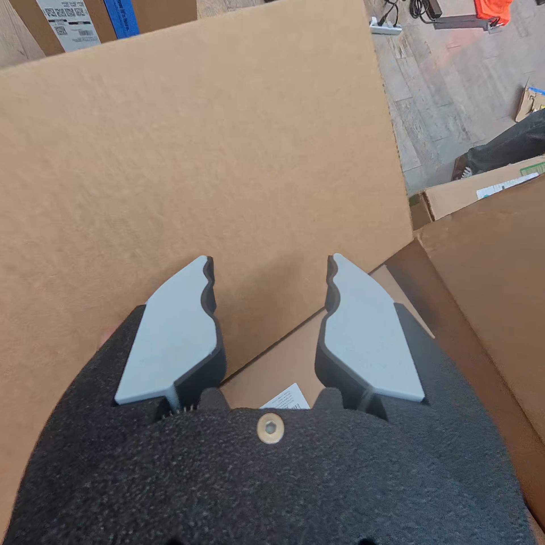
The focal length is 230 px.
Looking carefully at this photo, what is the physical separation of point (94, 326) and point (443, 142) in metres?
2.047

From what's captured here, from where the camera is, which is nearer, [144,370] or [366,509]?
[366,509]

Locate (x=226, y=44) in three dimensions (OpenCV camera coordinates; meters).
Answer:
(-0.028, -0.137, 0.138)

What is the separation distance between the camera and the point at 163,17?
0.703 m

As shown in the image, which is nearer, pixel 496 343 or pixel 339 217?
pixel 339 217

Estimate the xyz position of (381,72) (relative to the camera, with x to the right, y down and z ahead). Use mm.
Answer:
(701, -1283, 1469)

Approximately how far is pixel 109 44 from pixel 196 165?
65 mm

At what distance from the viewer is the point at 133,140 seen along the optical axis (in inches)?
4.93

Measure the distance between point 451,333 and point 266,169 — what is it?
267mm

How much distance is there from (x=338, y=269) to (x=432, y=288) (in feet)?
0.640

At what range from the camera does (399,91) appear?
1.479 m

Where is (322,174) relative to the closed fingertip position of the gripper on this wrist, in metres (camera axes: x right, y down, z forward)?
(0.039, -0.067, 0.035)

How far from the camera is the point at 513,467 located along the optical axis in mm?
295

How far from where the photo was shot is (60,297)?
0.401 ft

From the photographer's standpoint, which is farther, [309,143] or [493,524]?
[309,143]

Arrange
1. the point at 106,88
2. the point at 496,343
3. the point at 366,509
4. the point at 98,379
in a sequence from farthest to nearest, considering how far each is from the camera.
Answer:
the point at 496,343 > the point at 106,88 > the point at 98,379 > the point at 366,509

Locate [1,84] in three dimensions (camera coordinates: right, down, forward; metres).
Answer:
(-0.121, -0.084, 0.102)

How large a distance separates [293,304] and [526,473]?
0.382 metres

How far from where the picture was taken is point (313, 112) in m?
0.169

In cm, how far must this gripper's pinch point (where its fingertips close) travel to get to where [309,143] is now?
9.5

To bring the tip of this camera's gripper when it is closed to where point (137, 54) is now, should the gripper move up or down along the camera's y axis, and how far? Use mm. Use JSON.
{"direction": "up", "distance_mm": 105}

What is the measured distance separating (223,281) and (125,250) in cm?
6.1

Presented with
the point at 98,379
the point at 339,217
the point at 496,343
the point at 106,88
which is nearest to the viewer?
the point at 98,379

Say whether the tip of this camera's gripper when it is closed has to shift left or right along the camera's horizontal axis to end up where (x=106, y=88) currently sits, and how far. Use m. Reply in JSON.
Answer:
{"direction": "left", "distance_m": 0.085}

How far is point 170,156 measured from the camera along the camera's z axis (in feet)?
0.438

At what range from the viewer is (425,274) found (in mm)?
243

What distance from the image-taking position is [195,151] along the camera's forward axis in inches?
5.46
